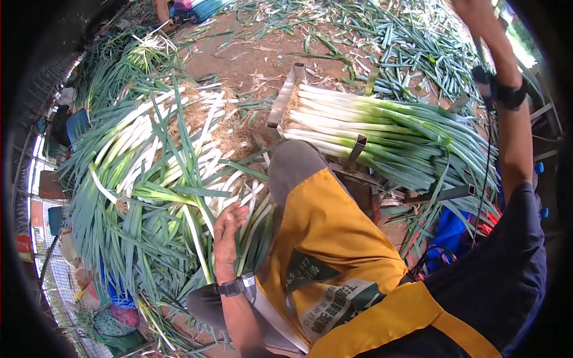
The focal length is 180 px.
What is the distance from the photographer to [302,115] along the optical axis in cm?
65.2

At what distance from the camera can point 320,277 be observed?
1.277ft

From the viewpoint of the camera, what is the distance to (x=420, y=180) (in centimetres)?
50.8

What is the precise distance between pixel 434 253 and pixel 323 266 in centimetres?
66.4

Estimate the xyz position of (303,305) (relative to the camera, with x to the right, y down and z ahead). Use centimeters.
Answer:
(3.0, 27.6, 33.4)

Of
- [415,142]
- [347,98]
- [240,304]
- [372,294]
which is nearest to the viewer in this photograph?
[372,294]

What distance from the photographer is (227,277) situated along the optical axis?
352 mm

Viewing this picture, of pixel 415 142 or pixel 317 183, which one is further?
pixel 415 142

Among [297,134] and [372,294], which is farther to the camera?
[297,134]

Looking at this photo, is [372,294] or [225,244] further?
[225,244]

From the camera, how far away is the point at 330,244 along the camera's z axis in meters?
0.368

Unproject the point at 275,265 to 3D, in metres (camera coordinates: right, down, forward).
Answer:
(-0.040, 0.249, 0.492)

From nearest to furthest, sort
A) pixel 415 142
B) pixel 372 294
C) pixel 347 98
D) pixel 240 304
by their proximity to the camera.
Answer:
pixel 372 294 < pixel 240 304 < pixel 415 142 < pixel 347 98

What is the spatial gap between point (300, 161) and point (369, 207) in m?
0.527

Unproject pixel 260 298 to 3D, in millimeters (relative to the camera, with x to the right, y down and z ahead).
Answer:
(-77, 316, 413)

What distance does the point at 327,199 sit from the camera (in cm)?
36.1

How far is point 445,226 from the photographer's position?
25.41 inches

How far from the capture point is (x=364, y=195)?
2.447 feet

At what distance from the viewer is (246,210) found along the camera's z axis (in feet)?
1.533

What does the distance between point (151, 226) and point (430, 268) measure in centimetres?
131.4

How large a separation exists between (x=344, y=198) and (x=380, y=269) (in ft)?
0.591

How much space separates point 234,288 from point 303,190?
0.270 metres

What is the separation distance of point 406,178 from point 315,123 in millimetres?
379
